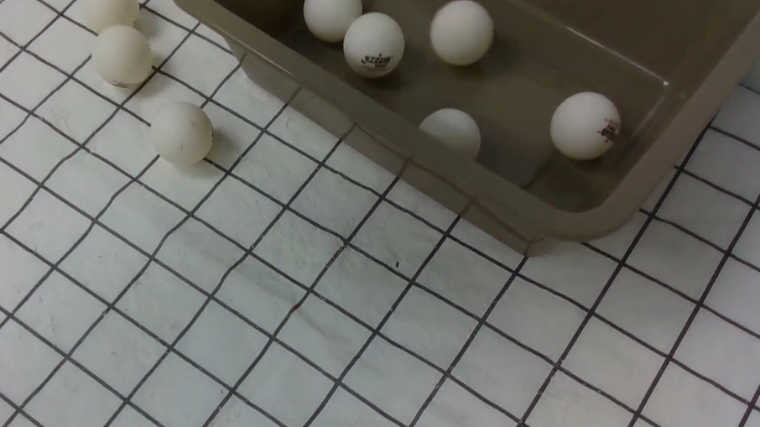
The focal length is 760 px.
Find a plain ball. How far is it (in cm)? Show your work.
Position in the image: (462, 24)
Opposite edges: (430, 33), (493, 33)
Size in pixels = 493 − 430 = 63 px
Actual size ≈ 4.1 cm
Distance from the camera = focal length × actual size ÷ size in pixels = 760 × 4.1 ÷ 63 = 49.5 cm
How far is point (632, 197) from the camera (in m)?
0.374
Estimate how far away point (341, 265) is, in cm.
46.8
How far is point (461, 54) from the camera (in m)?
0.507
